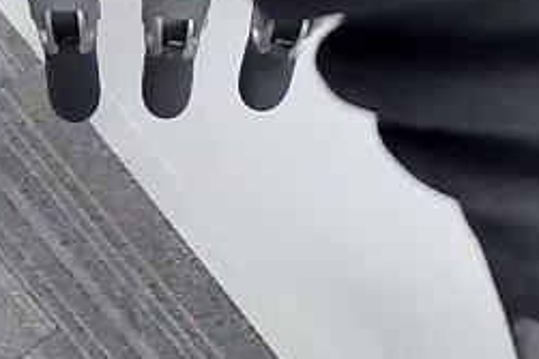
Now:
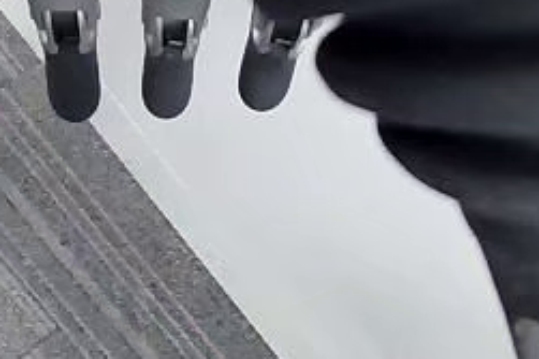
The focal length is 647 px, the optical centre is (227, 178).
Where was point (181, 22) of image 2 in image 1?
on the gripper
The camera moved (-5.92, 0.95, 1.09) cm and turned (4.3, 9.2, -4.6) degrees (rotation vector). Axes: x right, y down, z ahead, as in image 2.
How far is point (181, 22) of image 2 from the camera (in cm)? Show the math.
Same point in image 1: it moves with the camera, so can't triangulate
Depth ≈ 16.9 cm
